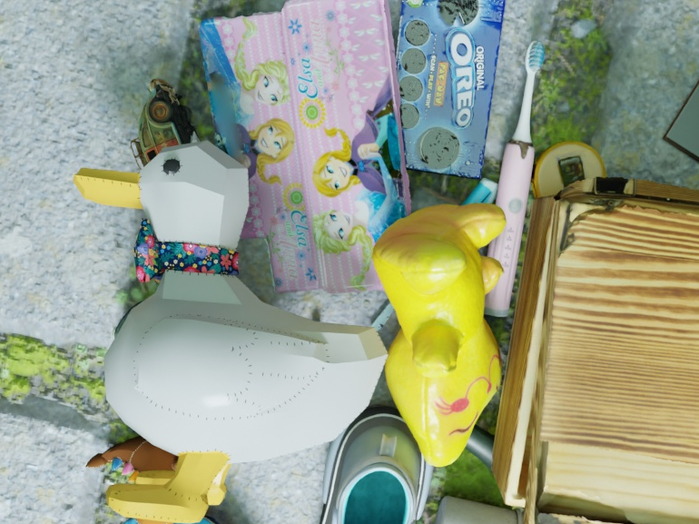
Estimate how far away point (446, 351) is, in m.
0.590
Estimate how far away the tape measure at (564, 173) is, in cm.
68.9
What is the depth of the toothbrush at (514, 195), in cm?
68.0
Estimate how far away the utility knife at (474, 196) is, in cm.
70.5
